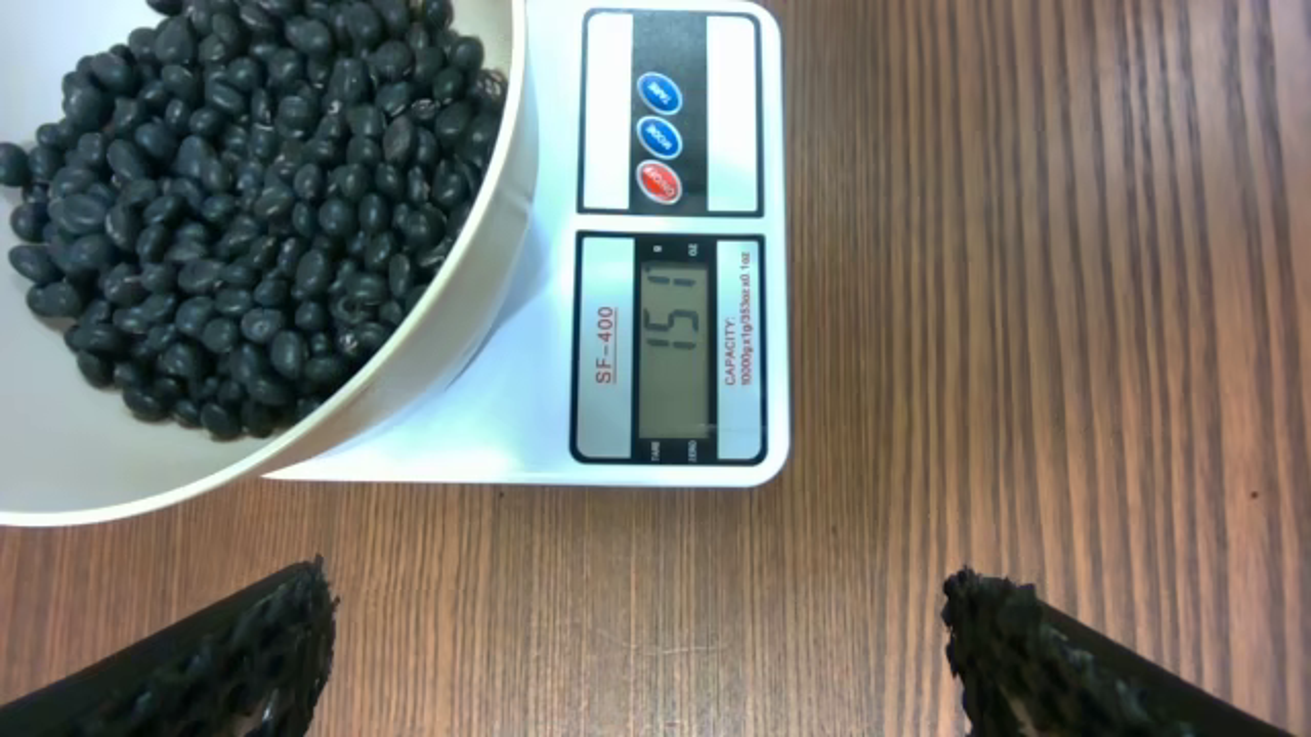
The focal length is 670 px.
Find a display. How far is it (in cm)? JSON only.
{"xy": [677, 330], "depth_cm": 19.3}
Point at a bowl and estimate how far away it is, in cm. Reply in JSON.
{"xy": [103, 467], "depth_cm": 14.5}
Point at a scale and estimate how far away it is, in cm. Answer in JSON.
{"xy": [621, 387], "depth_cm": 19.0}
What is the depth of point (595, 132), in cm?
20.1
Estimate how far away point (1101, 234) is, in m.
0.207
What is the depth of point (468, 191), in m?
0.164
